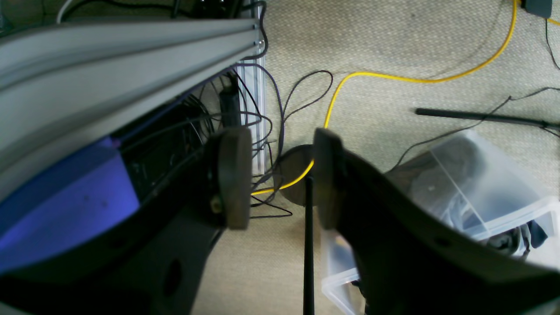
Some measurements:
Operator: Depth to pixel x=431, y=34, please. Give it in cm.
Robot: 53.2
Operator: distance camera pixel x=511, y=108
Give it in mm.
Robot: 591
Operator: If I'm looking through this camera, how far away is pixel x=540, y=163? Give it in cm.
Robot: 65.6
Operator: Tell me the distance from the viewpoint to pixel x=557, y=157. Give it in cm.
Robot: 64.3
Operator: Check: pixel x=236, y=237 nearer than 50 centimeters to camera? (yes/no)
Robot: No
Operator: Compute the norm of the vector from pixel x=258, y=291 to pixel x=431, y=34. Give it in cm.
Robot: 117.6
